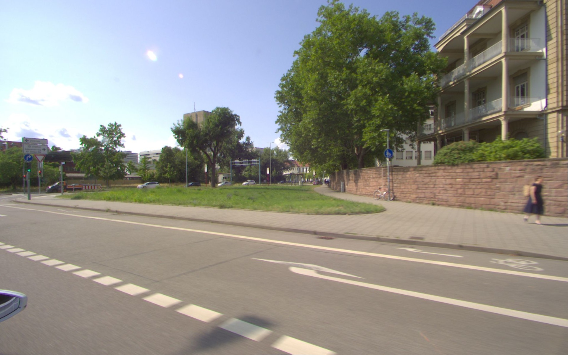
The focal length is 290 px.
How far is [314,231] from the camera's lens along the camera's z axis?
9269 millimetres

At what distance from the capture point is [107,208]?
16522 millimetres

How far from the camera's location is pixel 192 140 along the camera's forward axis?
124 feet

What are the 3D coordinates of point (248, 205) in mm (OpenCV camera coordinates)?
(-2048, 1251, 16760)

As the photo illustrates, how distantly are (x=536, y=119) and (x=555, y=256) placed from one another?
22.2 metres

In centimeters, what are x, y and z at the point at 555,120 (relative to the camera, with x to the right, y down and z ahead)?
(1965, -436, 2103)

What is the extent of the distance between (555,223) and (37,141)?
35264 mm

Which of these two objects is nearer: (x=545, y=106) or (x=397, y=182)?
(x=397, y=182)

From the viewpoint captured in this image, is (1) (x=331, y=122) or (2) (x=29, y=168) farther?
(2) (x=29, y=168)

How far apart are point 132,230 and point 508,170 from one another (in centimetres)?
1551

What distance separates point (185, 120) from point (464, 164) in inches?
1360

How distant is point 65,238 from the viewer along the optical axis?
8255mm

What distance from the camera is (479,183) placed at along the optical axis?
548 inches

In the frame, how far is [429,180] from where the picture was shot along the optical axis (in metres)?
16.6

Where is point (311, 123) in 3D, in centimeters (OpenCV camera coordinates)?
(252, -524, 2675)

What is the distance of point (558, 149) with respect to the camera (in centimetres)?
2084

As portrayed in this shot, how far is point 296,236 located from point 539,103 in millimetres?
24655

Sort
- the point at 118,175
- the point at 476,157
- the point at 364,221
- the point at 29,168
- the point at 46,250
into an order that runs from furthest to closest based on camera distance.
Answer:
1. the point at 118,175
2. the point at 29,168
3. the point at 476,157
4. the point at 364,221
5. the point at 46,250

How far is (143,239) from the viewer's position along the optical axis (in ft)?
27.0

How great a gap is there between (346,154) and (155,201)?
2828 cm

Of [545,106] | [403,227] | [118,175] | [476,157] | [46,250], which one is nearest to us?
[46,250]

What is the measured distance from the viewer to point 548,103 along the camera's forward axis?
2154 cm

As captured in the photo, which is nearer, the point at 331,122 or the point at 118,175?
the point at 331,122
